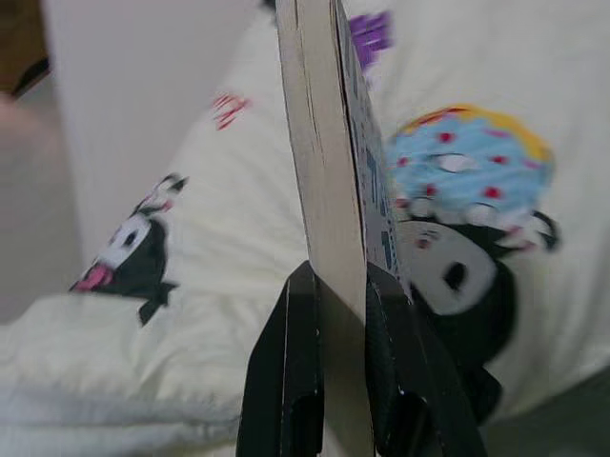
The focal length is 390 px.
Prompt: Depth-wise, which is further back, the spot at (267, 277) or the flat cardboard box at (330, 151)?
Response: spot at (267, 277)

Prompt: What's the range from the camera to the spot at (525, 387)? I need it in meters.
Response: 0.293

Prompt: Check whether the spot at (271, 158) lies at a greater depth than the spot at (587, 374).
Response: Yes

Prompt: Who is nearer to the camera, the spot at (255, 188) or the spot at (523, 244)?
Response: spot at (523, 244)

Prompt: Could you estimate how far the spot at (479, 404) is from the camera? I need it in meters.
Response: 0.286

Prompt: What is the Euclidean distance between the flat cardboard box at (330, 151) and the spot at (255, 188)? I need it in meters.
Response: 0.302

